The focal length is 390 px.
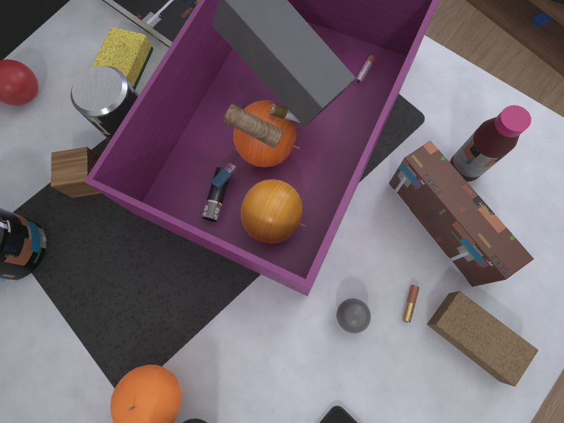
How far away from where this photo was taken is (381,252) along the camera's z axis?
0.492m

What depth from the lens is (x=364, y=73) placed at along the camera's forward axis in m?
0.550

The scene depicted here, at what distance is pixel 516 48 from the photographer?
154.8 cm

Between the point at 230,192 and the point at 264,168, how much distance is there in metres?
0.056

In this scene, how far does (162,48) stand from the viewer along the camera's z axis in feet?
1.958

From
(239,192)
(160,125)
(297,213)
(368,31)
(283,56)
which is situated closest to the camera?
(283,56)

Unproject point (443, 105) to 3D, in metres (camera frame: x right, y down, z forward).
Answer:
(0.227, -0.149, 0.545)

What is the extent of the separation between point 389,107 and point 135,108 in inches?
10.93

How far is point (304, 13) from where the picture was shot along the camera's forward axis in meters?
0.579

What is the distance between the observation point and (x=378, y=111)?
0.543 m

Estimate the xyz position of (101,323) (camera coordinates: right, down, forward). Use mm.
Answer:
(-226, 141, 486)

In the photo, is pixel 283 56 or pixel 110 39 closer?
pixel 283 56

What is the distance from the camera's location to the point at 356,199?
514mm

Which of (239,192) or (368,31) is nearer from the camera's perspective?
(239,192)

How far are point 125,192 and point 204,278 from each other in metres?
0.144

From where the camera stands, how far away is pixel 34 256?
0.491 meters

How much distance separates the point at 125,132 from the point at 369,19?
35.8cm

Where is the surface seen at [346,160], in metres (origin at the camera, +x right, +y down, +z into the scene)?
(0.087, -0.069, 0.525)

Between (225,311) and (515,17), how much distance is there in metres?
1.741

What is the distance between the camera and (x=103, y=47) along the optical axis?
0.564 meters

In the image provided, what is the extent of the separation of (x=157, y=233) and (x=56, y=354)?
0.624ft

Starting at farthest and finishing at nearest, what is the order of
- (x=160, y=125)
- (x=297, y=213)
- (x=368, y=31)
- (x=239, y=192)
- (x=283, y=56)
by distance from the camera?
(x=368, y=31) → (x=239, y=192) → (x=160, y=125) → (x=297, y=213) → (x=283, y=56)
